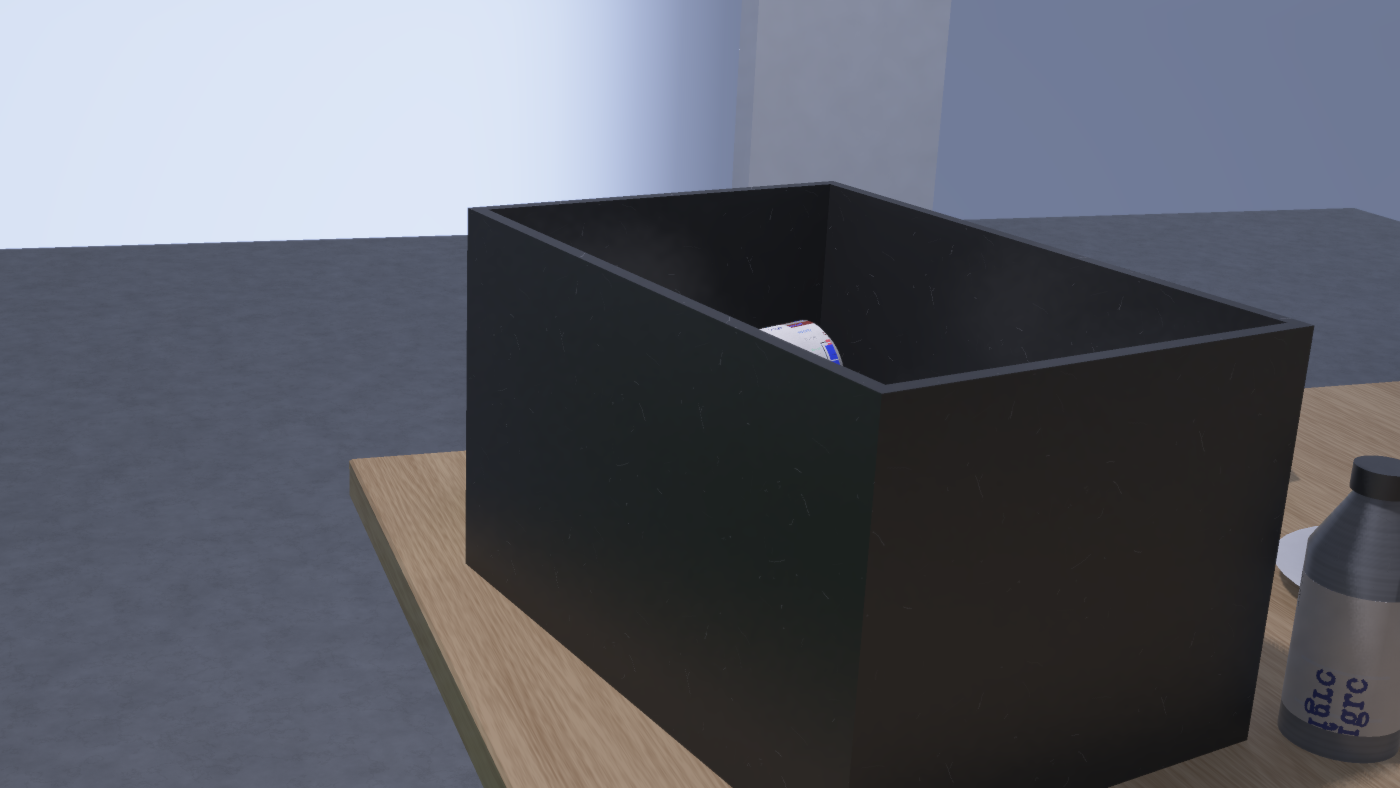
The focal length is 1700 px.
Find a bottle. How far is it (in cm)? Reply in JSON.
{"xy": [1349, 626], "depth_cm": 83.4}
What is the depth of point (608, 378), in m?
0.854
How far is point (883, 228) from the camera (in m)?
1.055
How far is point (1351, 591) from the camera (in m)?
0.830
